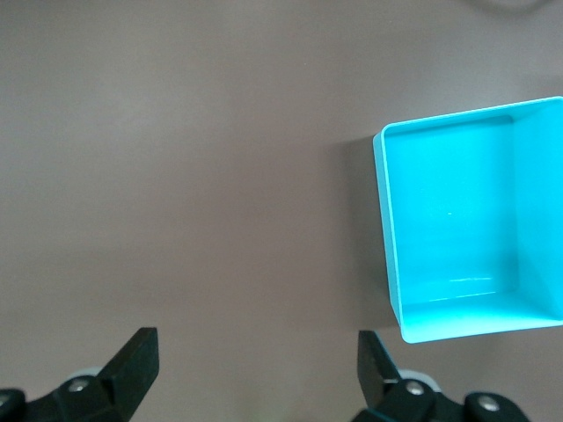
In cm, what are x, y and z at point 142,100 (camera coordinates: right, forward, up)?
(-22.8, 54.6, 18.0)

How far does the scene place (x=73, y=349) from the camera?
0.63 meters

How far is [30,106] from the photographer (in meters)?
0.55

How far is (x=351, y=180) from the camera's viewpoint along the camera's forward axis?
0.56 m

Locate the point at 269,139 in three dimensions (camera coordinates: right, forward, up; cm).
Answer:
(-2.3, 55.0, 11.8)

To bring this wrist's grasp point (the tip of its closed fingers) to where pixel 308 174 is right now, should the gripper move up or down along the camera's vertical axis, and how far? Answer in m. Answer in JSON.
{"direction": "up", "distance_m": 0.122}

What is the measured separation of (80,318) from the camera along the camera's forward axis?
0.62m

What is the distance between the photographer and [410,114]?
0.54m

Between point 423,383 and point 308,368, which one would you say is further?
point 308,368

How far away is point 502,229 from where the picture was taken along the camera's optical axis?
0.56 m

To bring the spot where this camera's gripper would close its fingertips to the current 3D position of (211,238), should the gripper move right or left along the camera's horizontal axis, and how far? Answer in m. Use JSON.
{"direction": "left", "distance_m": 0.112}

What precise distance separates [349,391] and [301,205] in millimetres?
362

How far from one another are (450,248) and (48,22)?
2.445ft

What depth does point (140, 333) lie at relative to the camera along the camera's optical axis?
0.465ft

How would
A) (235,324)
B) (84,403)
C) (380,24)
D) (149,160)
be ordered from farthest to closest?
(235,324)
(149,160)
(380,24)
(84,403)

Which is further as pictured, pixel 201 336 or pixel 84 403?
pixel 201 336

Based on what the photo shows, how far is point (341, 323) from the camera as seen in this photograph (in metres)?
0.60

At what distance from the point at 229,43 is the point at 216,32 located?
25 millimetres

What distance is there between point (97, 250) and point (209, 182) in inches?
9.34

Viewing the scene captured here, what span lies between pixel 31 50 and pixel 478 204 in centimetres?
76.6

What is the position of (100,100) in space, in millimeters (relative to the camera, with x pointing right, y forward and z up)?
(-297, 548, 182)

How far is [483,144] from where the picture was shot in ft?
1.78

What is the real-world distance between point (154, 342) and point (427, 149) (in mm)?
517

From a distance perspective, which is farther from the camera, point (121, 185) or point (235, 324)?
point (235, 324)

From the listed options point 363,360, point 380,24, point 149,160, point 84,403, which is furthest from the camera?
point 149,160

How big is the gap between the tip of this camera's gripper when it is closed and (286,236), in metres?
0.42

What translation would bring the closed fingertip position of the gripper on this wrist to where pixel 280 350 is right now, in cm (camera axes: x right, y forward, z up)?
(0.5, 45.3, -19.1)
